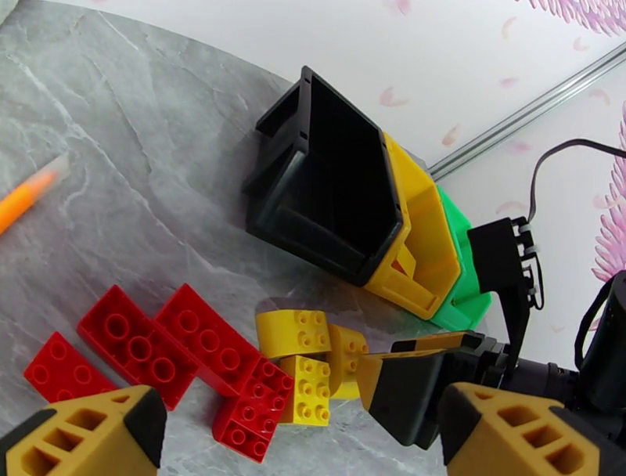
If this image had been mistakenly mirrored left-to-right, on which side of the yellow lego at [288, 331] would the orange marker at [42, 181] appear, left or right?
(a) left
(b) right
b

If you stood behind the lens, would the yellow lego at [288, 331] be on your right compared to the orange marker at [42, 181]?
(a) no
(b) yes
b

